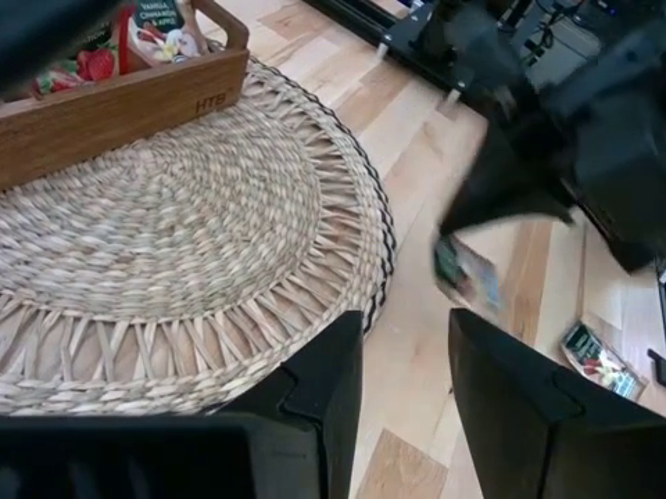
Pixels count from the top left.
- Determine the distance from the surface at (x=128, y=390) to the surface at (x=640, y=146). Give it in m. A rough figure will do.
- About 0.26 m
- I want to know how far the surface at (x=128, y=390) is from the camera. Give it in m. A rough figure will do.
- About 0.23 m
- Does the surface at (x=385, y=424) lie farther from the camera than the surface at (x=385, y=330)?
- No
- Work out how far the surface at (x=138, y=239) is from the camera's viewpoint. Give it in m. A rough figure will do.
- About 0.28 m
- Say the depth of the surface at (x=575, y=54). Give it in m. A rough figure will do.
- About 2.96 m
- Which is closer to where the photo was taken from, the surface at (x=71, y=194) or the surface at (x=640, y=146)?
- The surface at (x=640, y=146)
